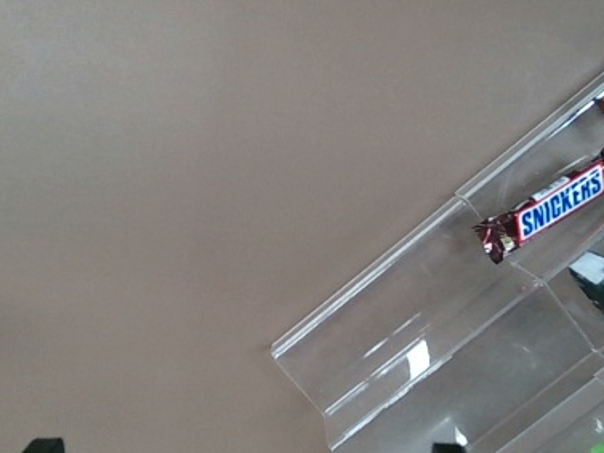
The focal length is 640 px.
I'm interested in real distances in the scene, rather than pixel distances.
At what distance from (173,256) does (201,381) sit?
0.12 m

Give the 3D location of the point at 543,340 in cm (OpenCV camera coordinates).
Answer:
(23.0, 10.8, 60.5)

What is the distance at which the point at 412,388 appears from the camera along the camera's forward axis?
59.2 cm

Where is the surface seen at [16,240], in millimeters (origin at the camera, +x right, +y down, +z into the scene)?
(-264, 13, 591)

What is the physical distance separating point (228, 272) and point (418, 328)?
0.609 ft

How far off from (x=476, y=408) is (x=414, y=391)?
0.211ft

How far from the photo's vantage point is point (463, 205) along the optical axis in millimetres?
578

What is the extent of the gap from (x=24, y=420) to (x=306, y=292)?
0.31 metres

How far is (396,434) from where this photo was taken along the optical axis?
60.5cm

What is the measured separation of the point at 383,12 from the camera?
562 millimetres

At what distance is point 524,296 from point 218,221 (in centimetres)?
28.9

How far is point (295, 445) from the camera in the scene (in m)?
0.62

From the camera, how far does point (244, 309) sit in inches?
23.59

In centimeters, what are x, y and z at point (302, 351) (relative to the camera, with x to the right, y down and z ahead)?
(0.0, 11.8, 60.0)

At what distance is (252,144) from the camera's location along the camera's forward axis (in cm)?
58.0

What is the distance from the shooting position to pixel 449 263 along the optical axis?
59.0 cm

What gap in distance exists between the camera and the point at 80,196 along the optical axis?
58.5 cm

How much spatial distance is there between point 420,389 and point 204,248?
244 mm
